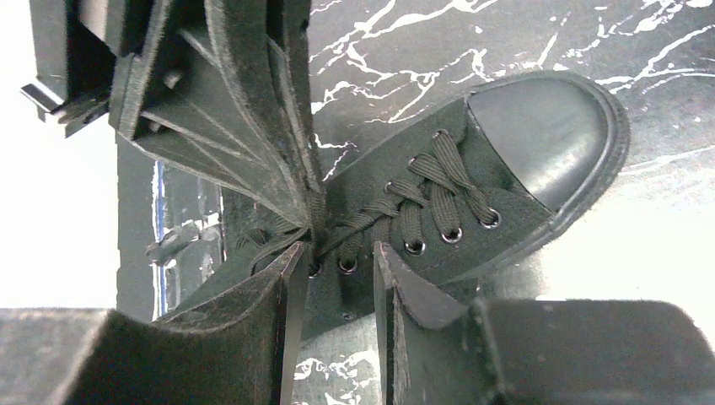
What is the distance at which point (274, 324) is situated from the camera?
8.9 centimetres

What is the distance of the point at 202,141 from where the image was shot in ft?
0.439

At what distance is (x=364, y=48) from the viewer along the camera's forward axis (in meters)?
0.249

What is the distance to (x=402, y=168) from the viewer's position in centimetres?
18.4

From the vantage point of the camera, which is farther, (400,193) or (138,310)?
(138,310)

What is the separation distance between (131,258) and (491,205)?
30.6 cm

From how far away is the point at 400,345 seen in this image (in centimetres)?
7.2

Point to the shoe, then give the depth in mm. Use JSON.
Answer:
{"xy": [506, 160], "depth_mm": 156}

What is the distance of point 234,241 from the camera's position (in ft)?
0.879

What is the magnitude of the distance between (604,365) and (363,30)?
260 millimetres

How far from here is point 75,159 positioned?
0.386m

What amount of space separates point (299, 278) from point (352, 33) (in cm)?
19.6

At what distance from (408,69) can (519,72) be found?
66mm

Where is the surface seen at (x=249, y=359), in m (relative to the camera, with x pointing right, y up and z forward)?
(-0.020, -0.029, 0.068)

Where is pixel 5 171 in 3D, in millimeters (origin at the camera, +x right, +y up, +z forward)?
(-440, 43, 451)

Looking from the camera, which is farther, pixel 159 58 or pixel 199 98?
pixel 199 98

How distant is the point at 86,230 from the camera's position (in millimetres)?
353

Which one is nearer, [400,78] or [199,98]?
[199,98]
